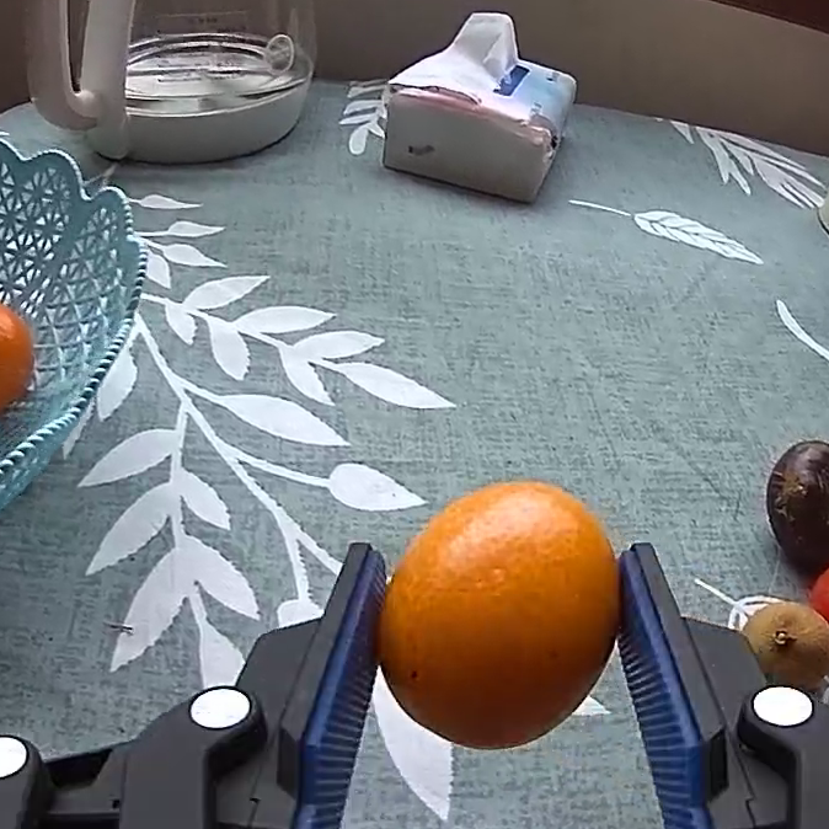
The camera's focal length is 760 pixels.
If the gripper were lined up over the orange at [497, 615] but meant to reach the dark fruit at [817, 504], which way should it shift in the image, right or left?
right
If a person described the dark fruit at [817, 504] as being to the left of the orange at [497, 615] here, did they make an error?
yes
Suppose a radar at the camera lens pinged once. Would the echo off the dark fruit at [817, 504] arrive after the echo off the orange at [497, 615]?
yes
